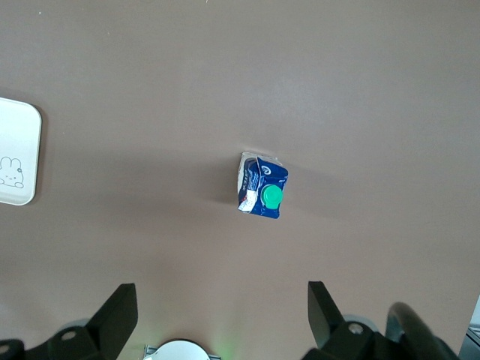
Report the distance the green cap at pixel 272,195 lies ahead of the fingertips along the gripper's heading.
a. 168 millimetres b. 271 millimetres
b
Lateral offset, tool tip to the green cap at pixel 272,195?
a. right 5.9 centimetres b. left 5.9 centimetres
a
